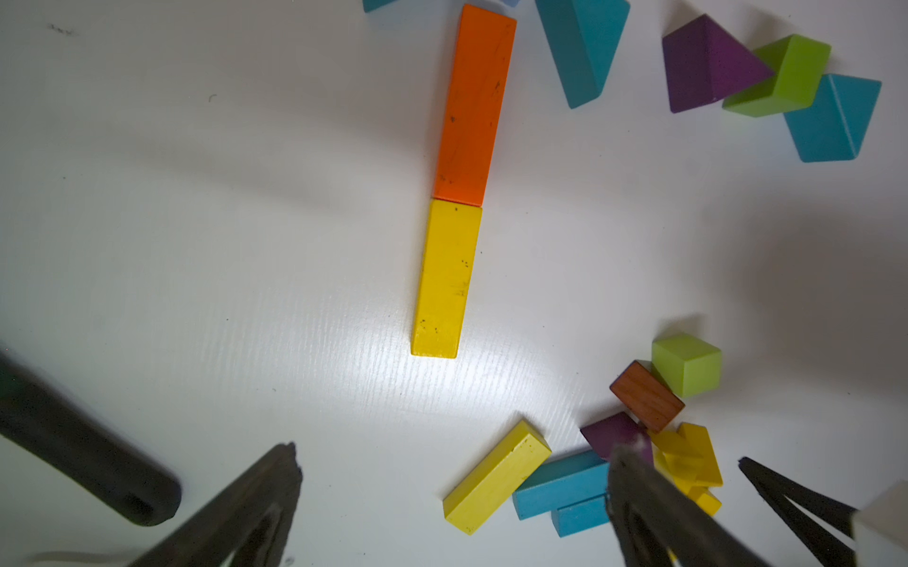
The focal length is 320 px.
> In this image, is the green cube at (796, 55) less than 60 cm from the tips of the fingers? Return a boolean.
true
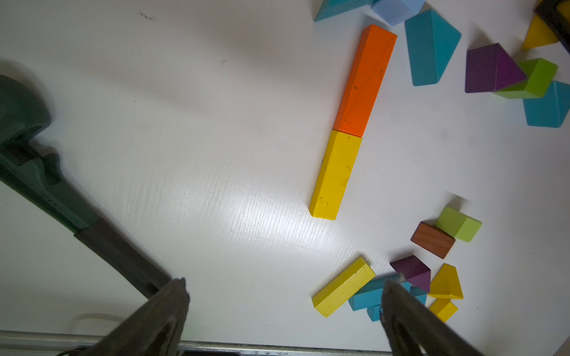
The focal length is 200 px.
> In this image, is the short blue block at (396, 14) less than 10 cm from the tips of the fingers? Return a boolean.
false
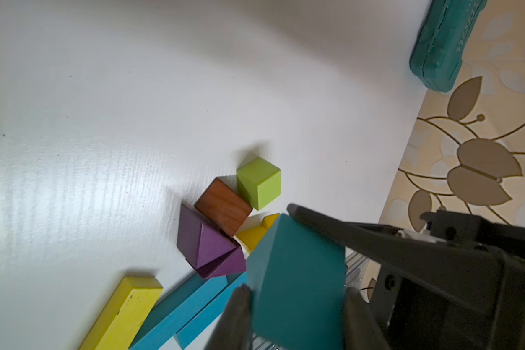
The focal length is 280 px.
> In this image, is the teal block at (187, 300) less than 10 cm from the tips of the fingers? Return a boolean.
false
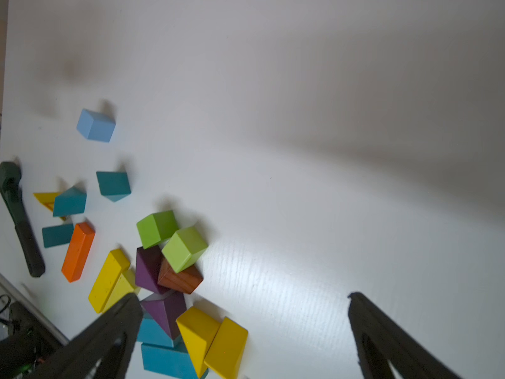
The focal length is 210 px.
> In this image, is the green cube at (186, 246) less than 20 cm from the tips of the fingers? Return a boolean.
true
